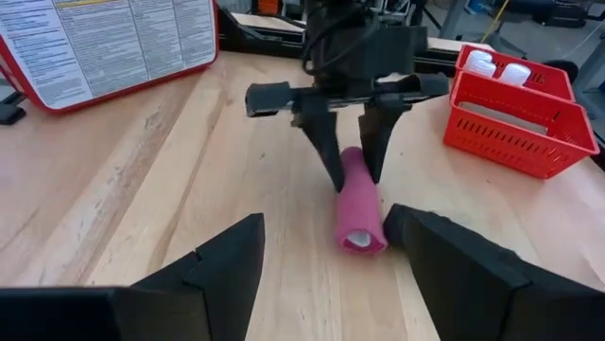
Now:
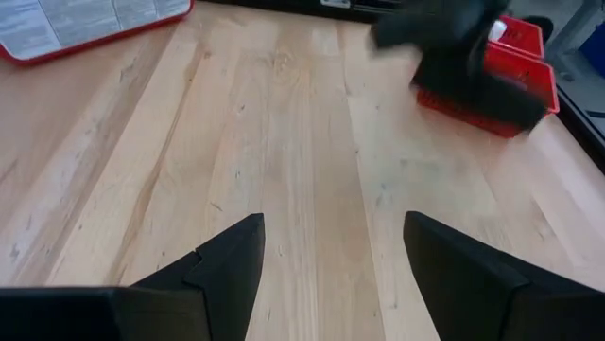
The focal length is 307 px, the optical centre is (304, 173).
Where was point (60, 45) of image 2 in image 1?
[92, 95]
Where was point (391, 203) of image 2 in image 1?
hidden
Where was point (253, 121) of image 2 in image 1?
[274, 169]
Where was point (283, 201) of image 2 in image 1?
[305, 256]
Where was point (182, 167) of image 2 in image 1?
[201, 217]
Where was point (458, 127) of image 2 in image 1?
[488, 174]
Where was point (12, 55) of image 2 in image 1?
[46, 105]
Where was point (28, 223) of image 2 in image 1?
[41, 277]
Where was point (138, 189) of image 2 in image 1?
[155, 242]
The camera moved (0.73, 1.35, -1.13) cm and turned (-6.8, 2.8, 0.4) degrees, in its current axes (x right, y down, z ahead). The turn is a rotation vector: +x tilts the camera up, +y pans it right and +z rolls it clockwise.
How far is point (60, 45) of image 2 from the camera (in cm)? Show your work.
In image 1: (92, 95)
Lens distortion: small
Corrected for the turn = (92, 95) rotated by (6.8, -2.8, -0.4) degrees = (59, 53)
Parallax in y = 53 - 45 = 8 px, too small to triangulate
Estimated depth ~ 34.2 cm
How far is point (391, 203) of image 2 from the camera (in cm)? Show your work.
In image 1: hidden, so can't triangulate
Estimated depth ~ 28.9 cm
